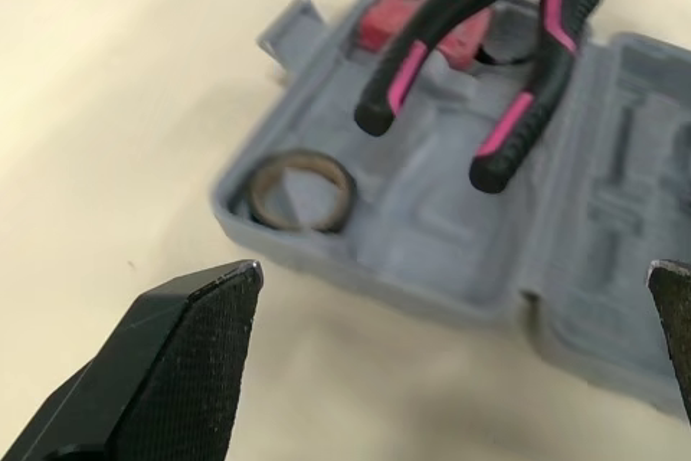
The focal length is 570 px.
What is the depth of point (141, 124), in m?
0.248
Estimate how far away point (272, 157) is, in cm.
22.9
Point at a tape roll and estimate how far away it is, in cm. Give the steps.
Position in the image: (267, 175)
Opposite edges: (246, 188), (356, 193)
Apparent span = sqrt((356 - 246)^2 + (193 - 188)^2) = 110 px
True span ≈ 4.2 cm
Distance = focal length * true span / apparent span = 570 * 4.2 / 110 = 21.8 cm
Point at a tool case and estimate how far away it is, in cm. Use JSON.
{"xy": [562, 247], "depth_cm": 21.4}
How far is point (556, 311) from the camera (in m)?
0.195
